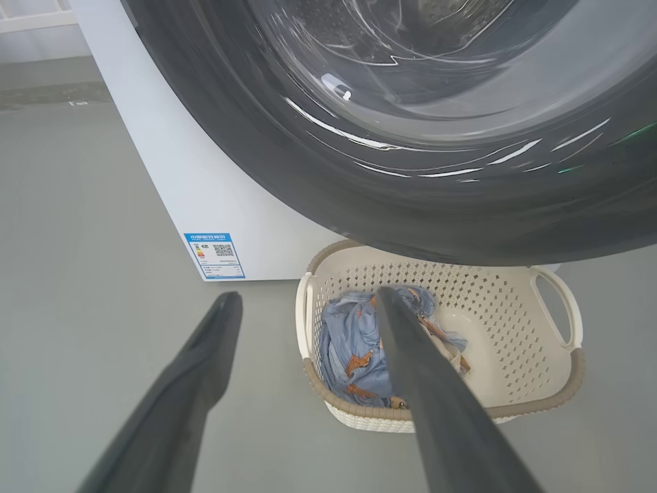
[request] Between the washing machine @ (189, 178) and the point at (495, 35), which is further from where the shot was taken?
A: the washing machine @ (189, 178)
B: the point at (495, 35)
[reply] A: the washing machine @ (189, 178)
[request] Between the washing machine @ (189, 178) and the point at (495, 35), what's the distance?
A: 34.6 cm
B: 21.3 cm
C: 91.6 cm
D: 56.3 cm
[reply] A: 34.6 cm
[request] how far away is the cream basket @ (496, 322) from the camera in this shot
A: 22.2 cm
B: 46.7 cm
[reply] B: 46.7 cm
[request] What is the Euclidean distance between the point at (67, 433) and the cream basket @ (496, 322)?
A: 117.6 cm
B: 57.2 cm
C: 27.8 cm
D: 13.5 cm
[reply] B: 57.2 cm
